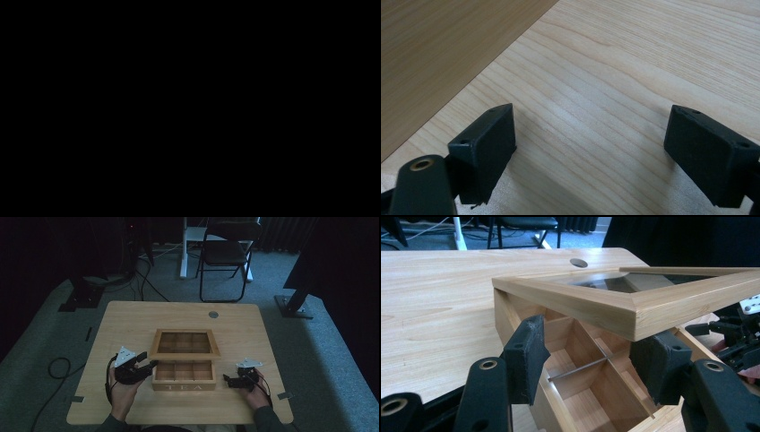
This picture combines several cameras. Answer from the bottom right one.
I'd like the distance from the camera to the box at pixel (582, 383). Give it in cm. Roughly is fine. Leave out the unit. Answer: 23
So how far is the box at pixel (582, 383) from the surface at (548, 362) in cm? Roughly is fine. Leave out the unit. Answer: 6
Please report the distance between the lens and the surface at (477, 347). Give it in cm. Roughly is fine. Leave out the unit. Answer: 27
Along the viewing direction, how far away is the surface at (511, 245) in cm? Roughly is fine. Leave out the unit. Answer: 171
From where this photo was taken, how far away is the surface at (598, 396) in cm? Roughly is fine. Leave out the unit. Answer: 24
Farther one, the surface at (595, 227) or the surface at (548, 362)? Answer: surface at (595, 227)
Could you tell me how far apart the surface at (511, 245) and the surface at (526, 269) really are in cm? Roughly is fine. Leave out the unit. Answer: 146
